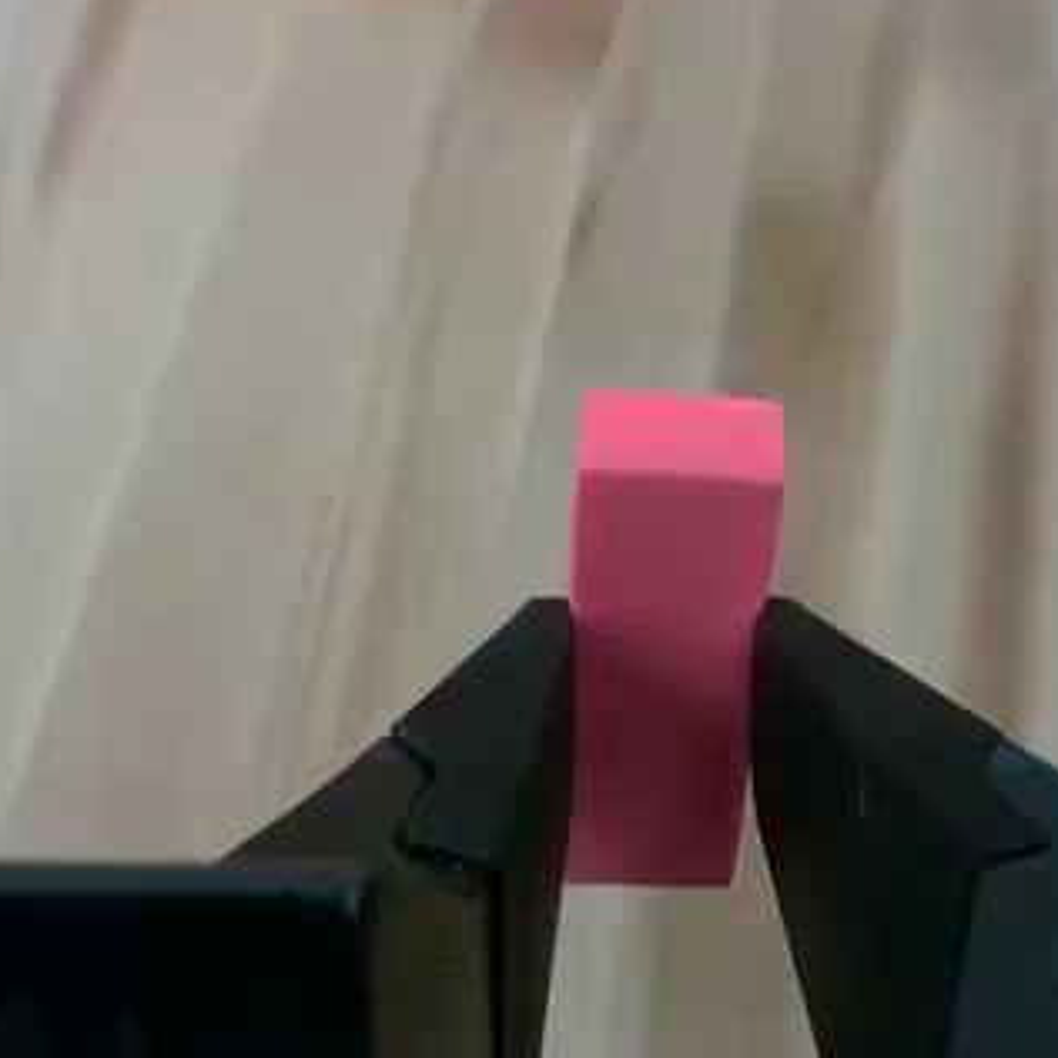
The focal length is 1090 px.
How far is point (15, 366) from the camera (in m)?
0.272
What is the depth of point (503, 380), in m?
0.282
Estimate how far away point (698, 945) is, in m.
0.243
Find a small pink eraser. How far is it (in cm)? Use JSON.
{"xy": [677, 453], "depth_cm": 9.5}
